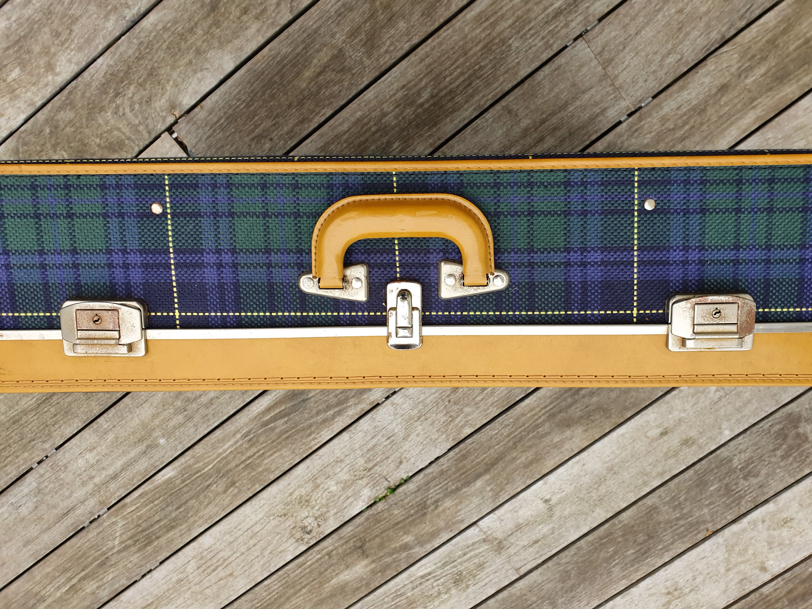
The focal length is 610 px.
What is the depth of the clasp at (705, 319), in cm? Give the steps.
Endpoints: (668, 322), (755, 321)
Real size ≈ 6.0 cm
Size in pixels = √((755 - 668)² + (322 - 321)²) = 87 px
Depth = focal length · real size / size in pixels = 610 · 6.0 / 87 = 42.1 cm
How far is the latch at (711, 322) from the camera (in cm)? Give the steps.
Endpoints: (668, 322), (755, 321)
Real size ≈ 6.0 cm
Size in pixels = √((755 - 668)² + (322 - 321)²) = 87 px
Depth = focal length · real size / size in pixels = 610 · 6.0 / 87 = 42.1 cm
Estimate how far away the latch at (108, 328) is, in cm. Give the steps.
Endpoints: (60, 325), (146, 325)
Real size ≈ 5.9 cm
Size in pixels = 146 - 60 = 86 px
Depth = focal length · real size / size in pixels = 610 · 5.9 / 86 = 41.8 cm
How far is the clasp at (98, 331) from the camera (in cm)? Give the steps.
Endpoints: (60, 325), (146, 325)
Real size ≈ 5.9 cm
Size in pixels = 146 - 60 = 86 px
Depth = focal length · real size / size in pixels = 610 · 5.9 / 86 = 41.8 cm
